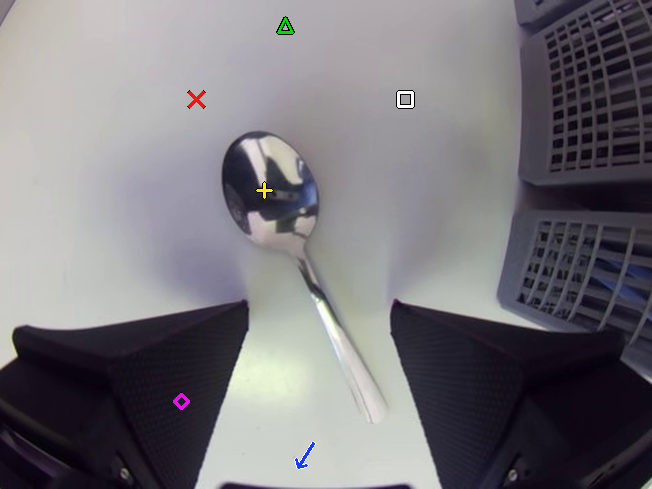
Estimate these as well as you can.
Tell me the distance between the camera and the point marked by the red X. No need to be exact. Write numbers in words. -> One hundred four millimetres
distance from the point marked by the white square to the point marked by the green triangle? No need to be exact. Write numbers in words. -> Sixty-one millimetres
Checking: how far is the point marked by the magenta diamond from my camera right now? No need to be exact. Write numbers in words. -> Sixty-six millimetres
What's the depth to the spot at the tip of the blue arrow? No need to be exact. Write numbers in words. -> One hundred thirty-one millimetres
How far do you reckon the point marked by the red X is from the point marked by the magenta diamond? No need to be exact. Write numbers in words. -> One hundred six millimetres
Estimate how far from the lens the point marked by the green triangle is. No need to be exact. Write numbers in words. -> One hundred six millimetres
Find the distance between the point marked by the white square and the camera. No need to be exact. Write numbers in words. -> One hundred seventeen millimetres
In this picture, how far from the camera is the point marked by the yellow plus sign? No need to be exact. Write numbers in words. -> One hundred two millimetres
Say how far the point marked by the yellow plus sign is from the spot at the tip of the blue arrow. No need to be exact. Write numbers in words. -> One hundred thirty-nine millimetres
